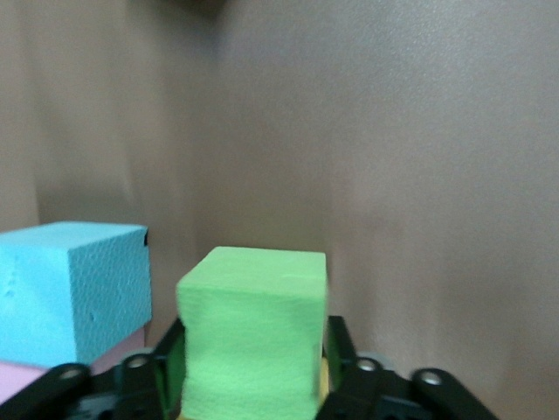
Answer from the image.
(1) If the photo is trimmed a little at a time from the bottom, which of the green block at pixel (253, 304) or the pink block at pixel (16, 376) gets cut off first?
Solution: the pink block
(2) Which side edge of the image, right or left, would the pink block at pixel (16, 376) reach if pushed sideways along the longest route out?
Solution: right
